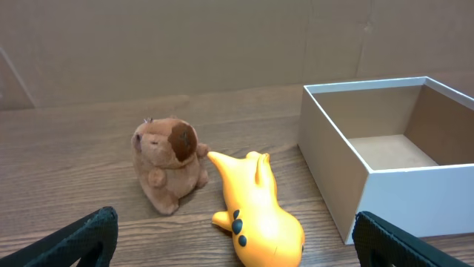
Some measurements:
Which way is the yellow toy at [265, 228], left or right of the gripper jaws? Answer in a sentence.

To reach the yellow toy at [265, 228], the hand has to go right.

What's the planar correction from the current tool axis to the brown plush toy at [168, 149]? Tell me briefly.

You'd move 2.9 in to the left and 2.2 in down.

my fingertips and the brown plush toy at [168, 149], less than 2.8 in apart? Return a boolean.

False

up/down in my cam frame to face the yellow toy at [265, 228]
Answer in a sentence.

For the jaws to point directly at the yellow toy at [265, 228], the camera frame direction is down.

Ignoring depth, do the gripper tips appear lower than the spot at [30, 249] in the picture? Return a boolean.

False.

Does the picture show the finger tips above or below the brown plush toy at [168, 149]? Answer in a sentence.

The finger tips appear below the brown plush toy at [168, 149] in the picture.

